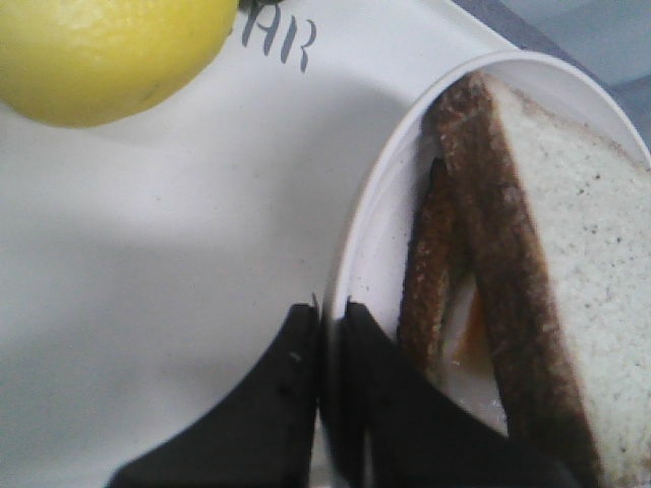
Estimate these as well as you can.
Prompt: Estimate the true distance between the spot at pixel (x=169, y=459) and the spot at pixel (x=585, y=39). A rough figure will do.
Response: 55cm

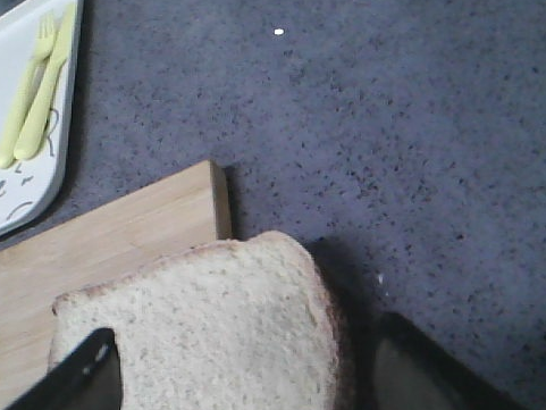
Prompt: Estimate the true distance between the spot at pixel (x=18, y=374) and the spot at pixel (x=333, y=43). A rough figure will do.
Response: 24cm

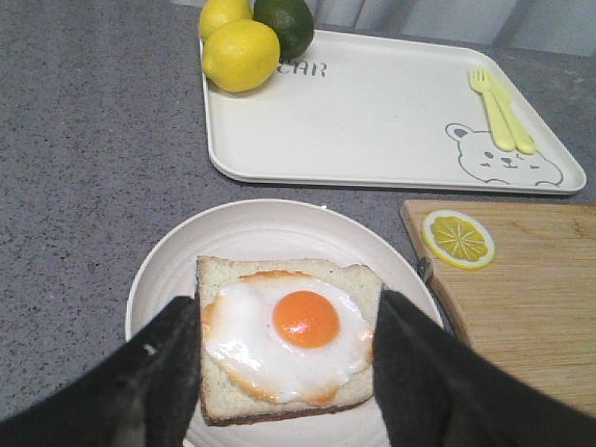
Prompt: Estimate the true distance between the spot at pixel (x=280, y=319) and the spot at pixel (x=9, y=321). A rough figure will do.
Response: 16cm

